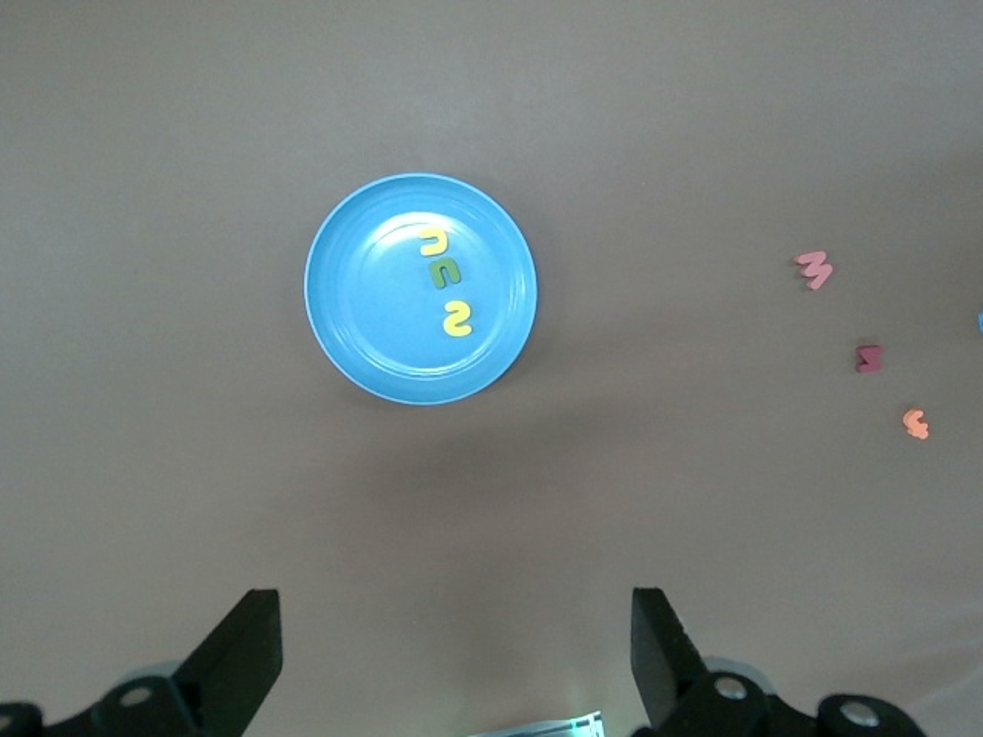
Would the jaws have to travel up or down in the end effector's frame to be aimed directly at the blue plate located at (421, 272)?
up
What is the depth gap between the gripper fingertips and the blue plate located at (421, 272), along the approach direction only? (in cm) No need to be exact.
37
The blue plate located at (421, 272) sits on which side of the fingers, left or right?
left
